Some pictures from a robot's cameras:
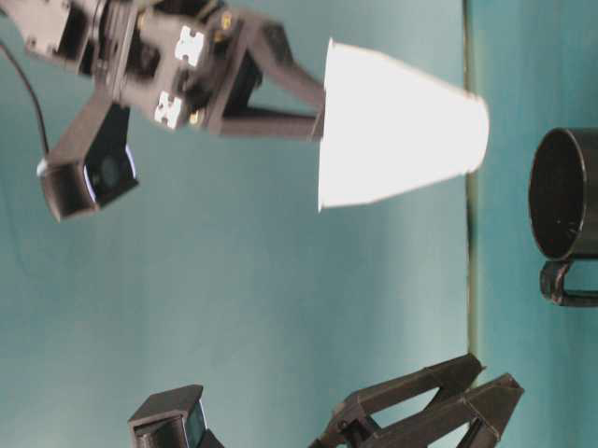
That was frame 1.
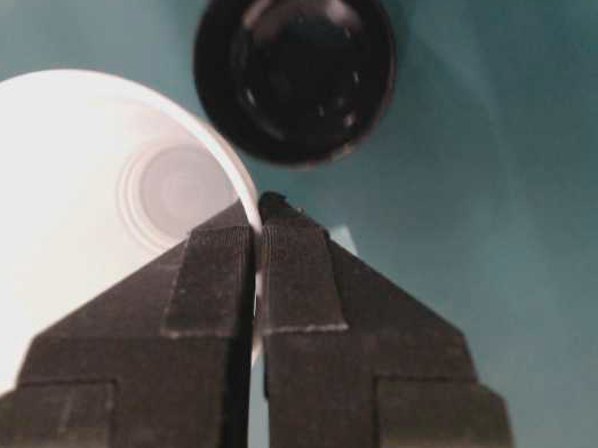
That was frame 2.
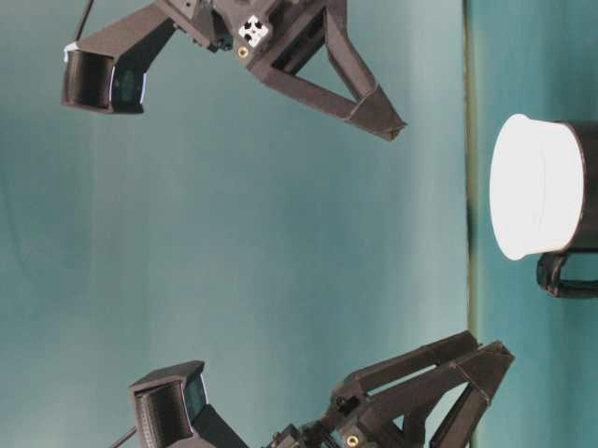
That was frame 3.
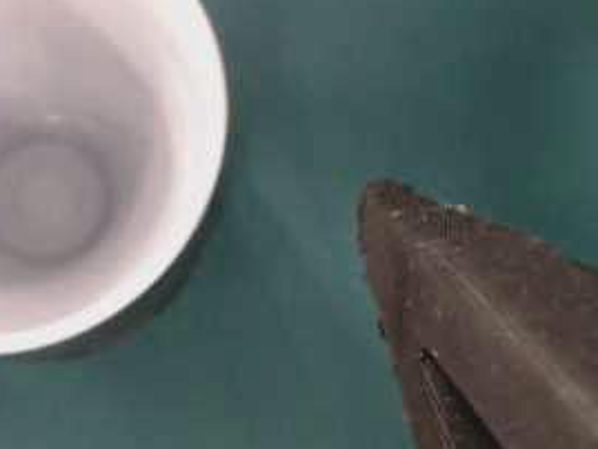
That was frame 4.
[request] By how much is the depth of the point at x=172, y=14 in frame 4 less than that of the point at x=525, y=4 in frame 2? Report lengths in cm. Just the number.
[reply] 6.0
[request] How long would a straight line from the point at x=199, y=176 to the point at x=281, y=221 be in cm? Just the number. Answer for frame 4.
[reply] 8.3
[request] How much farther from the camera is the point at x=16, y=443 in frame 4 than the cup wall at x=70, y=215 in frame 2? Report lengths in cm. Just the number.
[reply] 12.9
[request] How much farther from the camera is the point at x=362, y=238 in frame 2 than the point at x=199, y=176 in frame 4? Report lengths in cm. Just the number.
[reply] 9.6
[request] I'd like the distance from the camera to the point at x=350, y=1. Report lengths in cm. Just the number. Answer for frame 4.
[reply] 33.2
